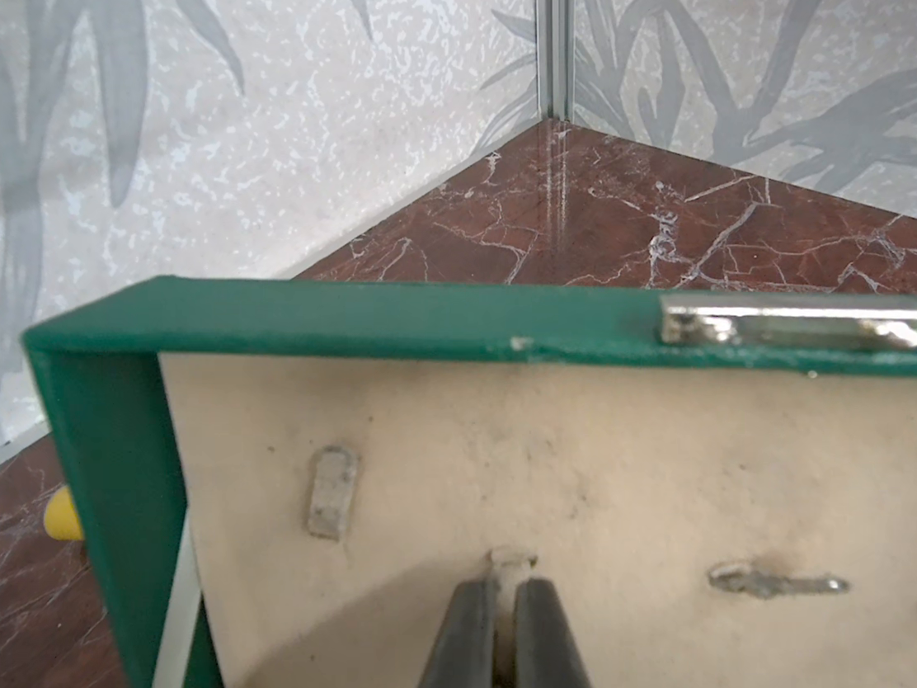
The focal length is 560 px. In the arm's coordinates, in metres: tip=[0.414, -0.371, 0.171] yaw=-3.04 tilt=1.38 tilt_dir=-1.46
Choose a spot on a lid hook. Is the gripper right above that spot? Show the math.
Lid hook: at (512, 561)
Spot straight below the gripper: below the picture
Gap right in the picture ~ 0.002 m
Gap up in the picture ~ 0.011 m
Picture right, in the arm's axes = (cos(yaw), sin(yaw)) = (cos(-3.04), sin(-3.04)) = (-0.995, -0.101)
Picture up, in the arm's axes = (-sin(yaw), cos(yaw)) = (0.101, -0.995)
Move = gap right * picture right + gap up * picture up = 0.002 * (-0.995, -0.101) + 0.011 * (0.101, -0.995) = (-0.001, -0.011) m
Goal = tip + move = (0.414, -0.371) + (-0.001, -0.011) = (0.413, -0.382) m
Length of the move = sqrt((-0.001)**2 + (-0.011)**2) = 0.011 m
Lined up (within 0.02 m)? 0.011 < 0.02, so yes
